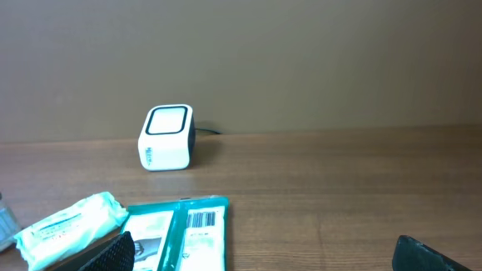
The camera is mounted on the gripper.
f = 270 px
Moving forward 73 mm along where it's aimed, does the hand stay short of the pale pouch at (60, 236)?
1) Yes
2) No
1)
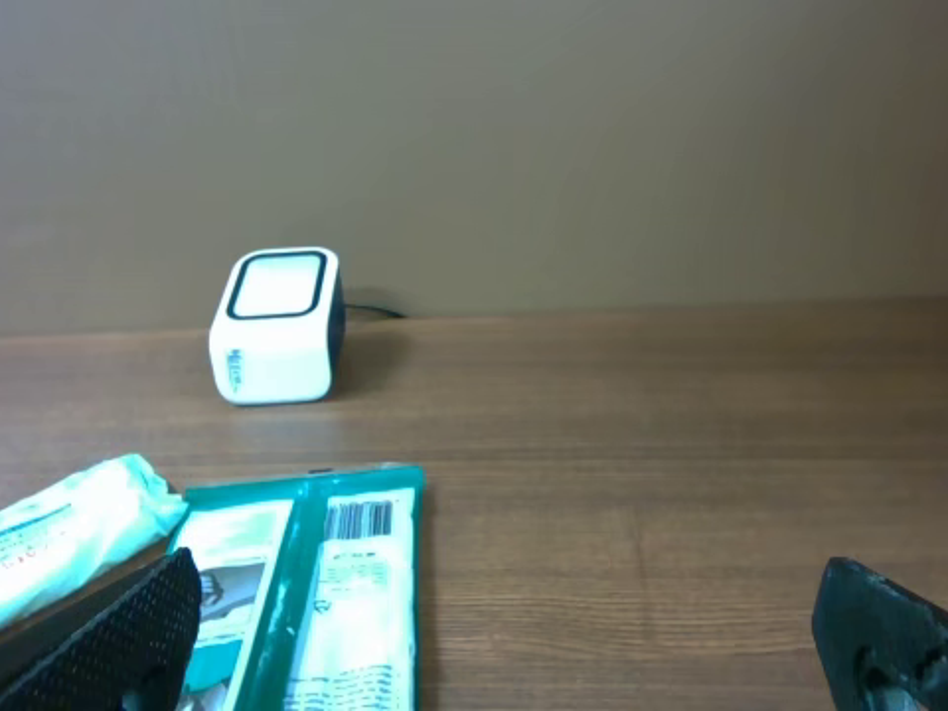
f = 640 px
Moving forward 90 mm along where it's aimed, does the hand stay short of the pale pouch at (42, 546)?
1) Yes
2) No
1)
